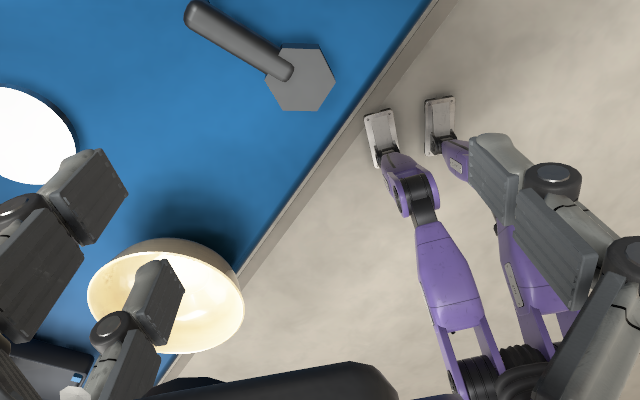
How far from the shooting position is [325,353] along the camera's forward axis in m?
2.030

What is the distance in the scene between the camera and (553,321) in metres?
2.002

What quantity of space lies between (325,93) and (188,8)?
0.115 m

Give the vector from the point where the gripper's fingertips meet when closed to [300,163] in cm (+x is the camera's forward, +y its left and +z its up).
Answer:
(21.5, 1.2, 3.2)

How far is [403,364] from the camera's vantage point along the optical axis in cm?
213.1

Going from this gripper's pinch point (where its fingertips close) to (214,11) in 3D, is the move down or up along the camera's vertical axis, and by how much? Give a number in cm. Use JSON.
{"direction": "up", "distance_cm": 13.1}

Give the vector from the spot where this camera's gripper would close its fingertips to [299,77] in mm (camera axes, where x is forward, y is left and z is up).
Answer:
(149, 10, 93)

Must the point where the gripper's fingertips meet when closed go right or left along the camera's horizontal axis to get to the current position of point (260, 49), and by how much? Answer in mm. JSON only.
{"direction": "left", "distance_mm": 38}

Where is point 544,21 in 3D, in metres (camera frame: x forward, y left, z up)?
(1.172, -0.675, 0.536)

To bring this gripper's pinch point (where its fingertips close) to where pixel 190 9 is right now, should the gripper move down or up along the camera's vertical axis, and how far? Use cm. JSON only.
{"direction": "up", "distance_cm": 13.0}

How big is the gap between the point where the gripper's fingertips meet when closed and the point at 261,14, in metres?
0.201

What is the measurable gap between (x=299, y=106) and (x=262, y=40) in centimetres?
5.7

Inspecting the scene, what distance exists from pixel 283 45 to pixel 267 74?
25 millimetres

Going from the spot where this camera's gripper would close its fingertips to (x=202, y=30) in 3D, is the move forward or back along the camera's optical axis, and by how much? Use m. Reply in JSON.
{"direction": "forward", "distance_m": 0.125}

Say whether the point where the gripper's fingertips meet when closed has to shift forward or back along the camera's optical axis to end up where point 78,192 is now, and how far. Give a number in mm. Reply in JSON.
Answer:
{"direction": "back", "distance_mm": 34}

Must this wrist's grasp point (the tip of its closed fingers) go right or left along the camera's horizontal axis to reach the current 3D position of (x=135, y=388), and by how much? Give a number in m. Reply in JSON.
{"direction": "left", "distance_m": 0.055}

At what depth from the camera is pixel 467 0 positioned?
1126 mm

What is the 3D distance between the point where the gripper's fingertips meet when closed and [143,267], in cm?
7.5

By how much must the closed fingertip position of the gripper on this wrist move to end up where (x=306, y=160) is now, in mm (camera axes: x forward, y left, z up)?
(213, 7, 35)

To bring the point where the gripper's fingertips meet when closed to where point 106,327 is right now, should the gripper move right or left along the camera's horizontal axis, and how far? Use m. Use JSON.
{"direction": "left", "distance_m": 0.070}
